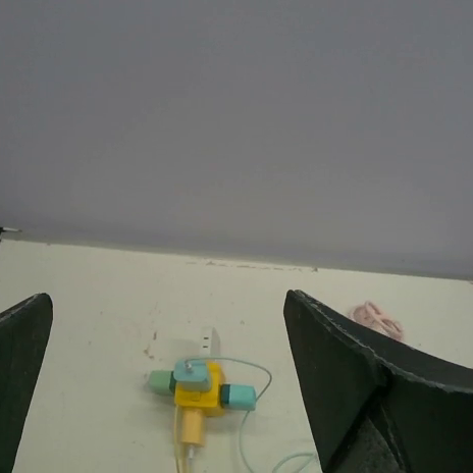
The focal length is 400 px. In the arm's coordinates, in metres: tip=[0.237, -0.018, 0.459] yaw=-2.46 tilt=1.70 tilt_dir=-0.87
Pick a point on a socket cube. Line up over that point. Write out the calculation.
Socket cube: pixel (197, 397)
Where the gripper would land: below the picture
Error right in the picture: about 0.079 m
Error up in the picture: about 0.160 m
Picture right, in the arm's axes = (cos(yaw), sin(yaw)) = (cos(-2.46), sin(-2.46)) = (-0.777, -0.630)
Picture up, in the arm's axes = (-sin(yaw), cos(yaw)) = (0.630, -0.777)
Move = error right * picture right + error up * picture up = 0.079 * (-0.777, -0.630) + 0.160 * (0.630, -0.777) = (0.039, -0.174) m
Goal = tip + move = (0.237, -0.018) + (0.039, -0.174) = (0.276, -0.192) m
Length of the move = sqrt(0.039^2 + (-0.174)^2) = 0.178 m
Lined up to begin with (within 0.02 m)? 0.178 >= 0.02, so no
